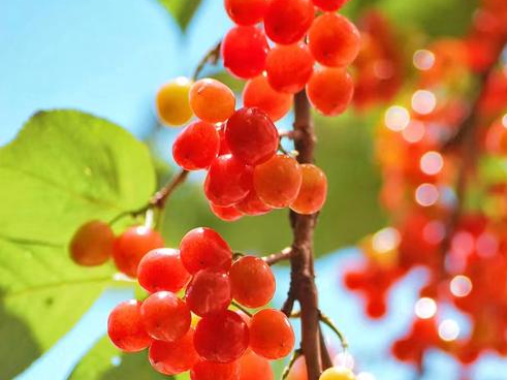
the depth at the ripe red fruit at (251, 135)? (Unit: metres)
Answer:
0.322
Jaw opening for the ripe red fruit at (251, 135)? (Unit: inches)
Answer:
0.5
